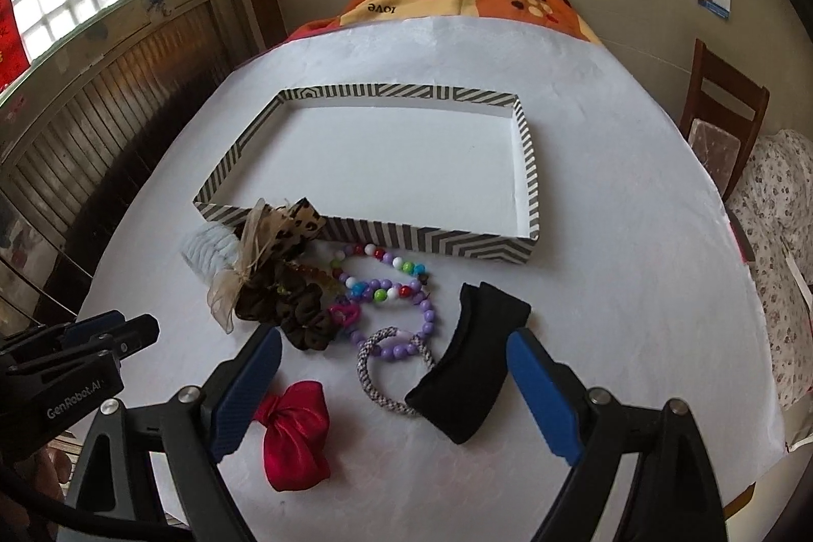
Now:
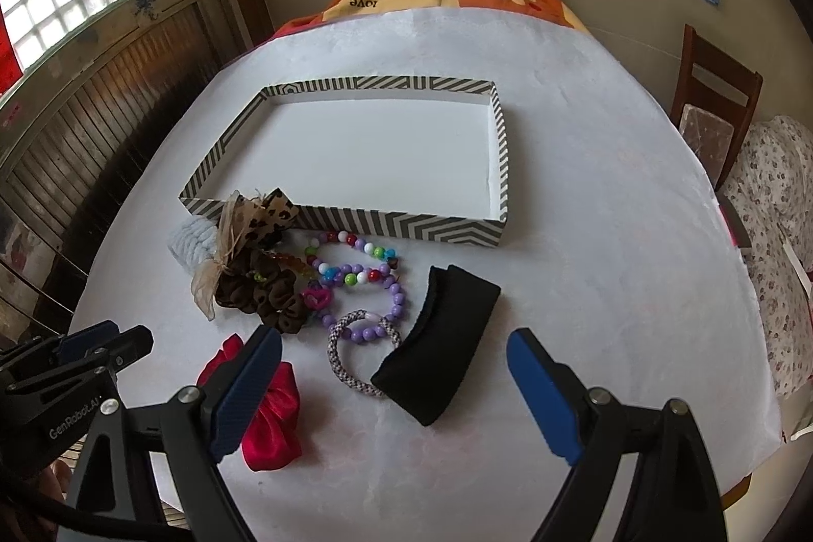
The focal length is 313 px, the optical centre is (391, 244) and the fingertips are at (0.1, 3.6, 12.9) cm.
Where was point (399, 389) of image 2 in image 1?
[432, 407]
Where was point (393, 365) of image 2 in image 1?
[428, 384]
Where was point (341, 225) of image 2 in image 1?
[369, 238]
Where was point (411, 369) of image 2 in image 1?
[444, 388]
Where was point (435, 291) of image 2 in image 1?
[469, 309]
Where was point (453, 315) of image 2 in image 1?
[487, 333]
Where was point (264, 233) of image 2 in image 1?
[289, 244]
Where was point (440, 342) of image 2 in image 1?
[472, 361]
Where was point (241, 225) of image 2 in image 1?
[266, 236]
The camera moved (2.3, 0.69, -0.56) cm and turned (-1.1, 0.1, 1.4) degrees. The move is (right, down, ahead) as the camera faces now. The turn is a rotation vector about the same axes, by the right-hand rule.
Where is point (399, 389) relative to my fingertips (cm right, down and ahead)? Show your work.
In image 1: (432, 407)
Lens distortion: too large to triangulate
Depth ≈ 17.1 cm
Right of the camera ≈ 0.5 cm
Down from the camera ≈ 8.6 cm
From the fingertips = (right, down, depth) - fingertips = (0.5, 8.6, 17.1) - (0.1, 3.6, 12.9) = (0.4, 5.0, 4.2) cm
Would the fingertips close on that exact spot? no
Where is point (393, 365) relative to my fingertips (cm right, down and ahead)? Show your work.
In image 1: (428, 384)
Lens distortion: too large to triangulate
Depth ≈ 17.4 cm
Right of the camera ≈ 0.1 cm
Down from the camera ≈ 7.1 cm
From the fingertips = (right, down, depth) - fingertips = (0.1, 7.1, 17.4) - (0.1, 3.6, 12.9) = (0.0, 3.5, 4.5) cm
Would the fingertips close on that exact spot? no
